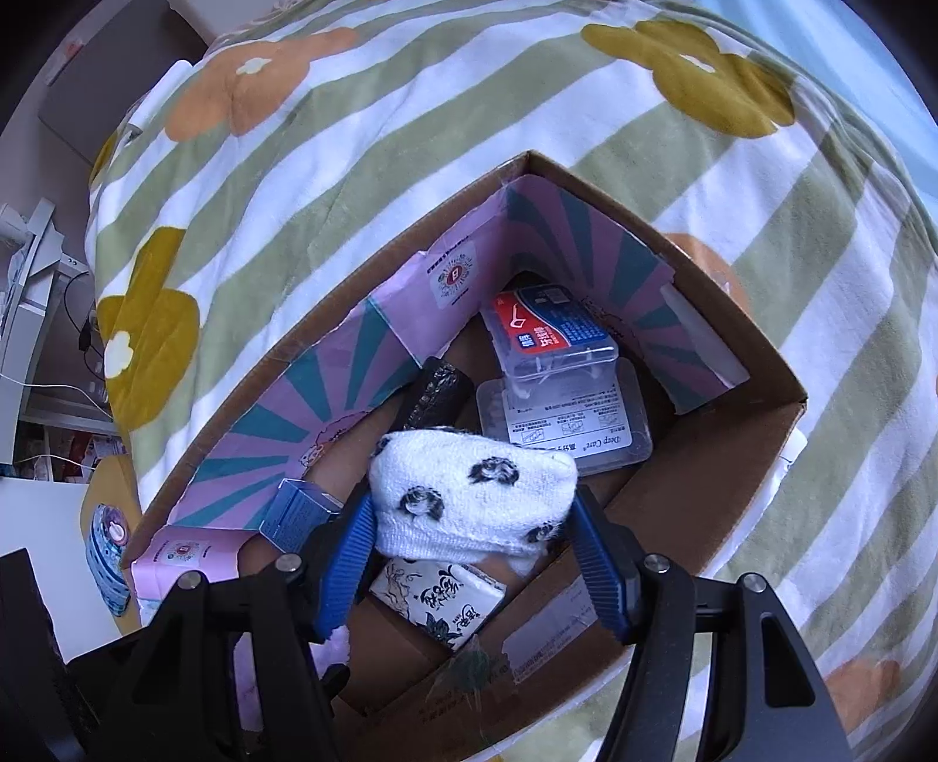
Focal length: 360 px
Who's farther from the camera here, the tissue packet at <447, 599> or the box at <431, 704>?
The tissue packet
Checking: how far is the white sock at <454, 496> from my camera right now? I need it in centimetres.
10.4 centimetres
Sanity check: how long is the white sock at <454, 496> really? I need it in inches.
2.5 inches
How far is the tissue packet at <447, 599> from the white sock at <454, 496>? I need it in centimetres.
10.3 centimetres
